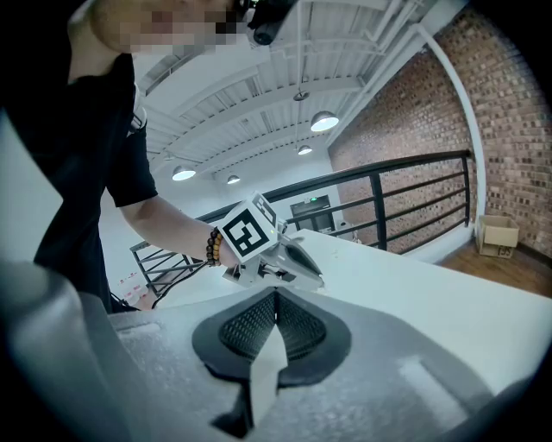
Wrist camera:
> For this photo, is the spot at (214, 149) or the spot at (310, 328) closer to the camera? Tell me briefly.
The spot at (310, 328) is nearer the lens.
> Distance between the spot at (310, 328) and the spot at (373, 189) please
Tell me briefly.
It comes to 1011 mm.
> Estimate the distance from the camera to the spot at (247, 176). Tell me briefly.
It's 5597 mm away.
